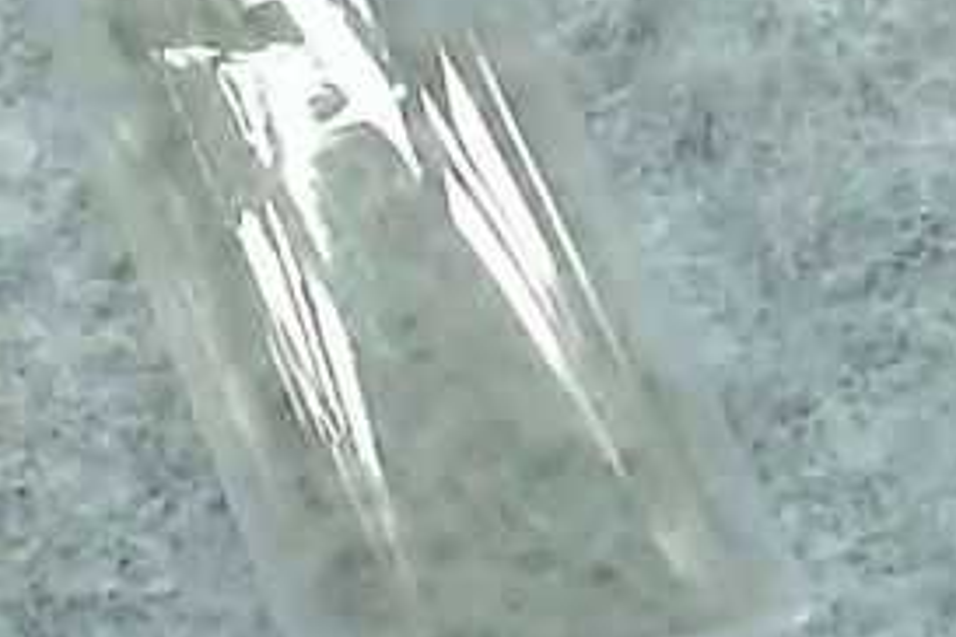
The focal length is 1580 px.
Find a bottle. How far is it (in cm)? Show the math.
Location: (509, 530)
Opposite edges: (147, 289), (568, 98)
Size in pixels = √((568 - 147)² + (289 - 98)²) = 462 px
Physical size ≈ 4.8 cm
Depth = focal length · physical size / size in pixels = 1580 · 4.8 / 462 = 16.4 cm
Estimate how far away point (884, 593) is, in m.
0.153
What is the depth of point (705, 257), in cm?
16.1
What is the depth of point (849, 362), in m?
0.158
